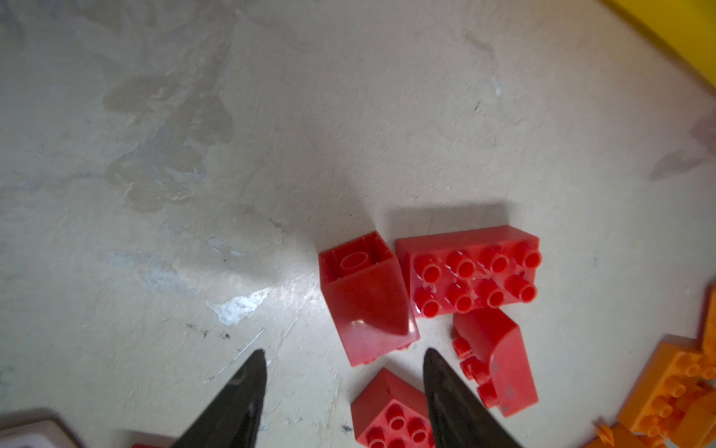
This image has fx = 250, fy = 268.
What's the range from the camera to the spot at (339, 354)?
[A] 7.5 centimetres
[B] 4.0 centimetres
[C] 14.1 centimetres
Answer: C
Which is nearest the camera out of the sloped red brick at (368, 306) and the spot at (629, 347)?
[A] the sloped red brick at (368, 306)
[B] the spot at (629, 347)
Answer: A
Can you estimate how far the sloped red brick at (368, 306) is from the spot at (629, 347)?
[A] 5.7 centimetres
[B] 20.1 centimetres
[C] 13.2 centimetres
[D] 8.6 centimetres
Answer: B
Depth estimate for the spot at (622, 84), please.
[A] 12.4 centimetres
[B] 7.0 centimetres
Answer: A
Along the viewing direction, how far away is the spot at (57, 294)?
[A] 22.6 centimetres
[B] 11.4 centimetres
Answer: B
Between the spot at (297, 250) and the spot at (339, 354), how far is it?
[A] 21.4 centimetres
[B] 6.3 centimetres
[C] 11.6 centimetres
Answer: B
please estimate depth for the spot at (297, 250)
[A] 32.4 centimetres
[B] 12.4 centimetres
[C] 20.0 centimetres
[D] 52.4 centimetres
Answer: B
